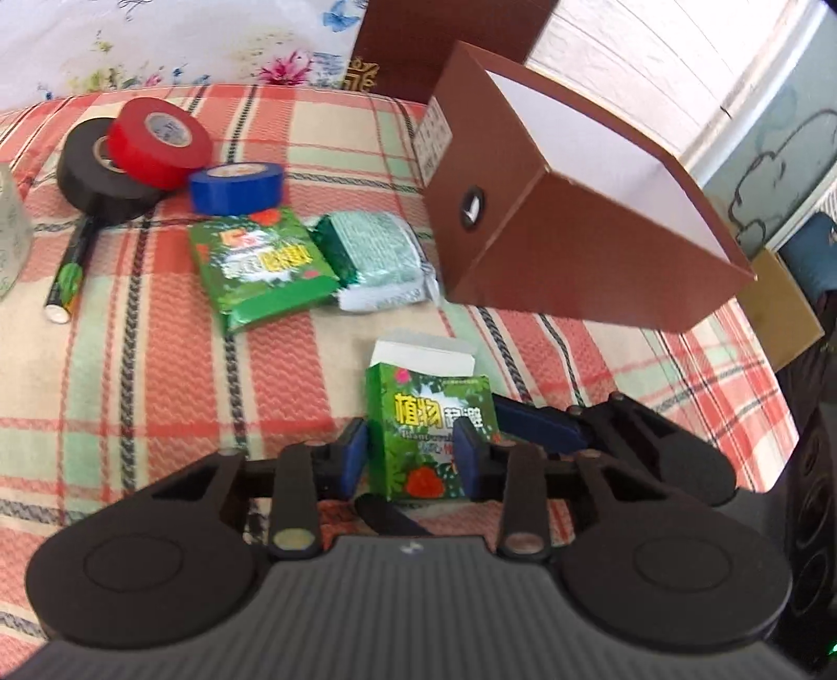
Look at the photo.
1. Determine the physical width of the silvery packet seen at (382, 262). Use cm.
4.7 centimetres
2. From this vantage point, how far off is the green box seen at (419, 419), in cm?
15.2 centimetres
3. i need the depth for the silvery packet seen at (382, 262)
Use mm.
186 millimetres
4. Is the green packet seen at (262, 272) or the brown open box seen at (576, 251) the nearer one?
the green packet
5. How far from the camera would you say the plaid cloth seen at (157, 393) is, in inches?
5.3 inches
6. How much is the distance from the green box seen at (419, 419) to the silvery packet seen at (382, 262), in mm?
78 millimetres
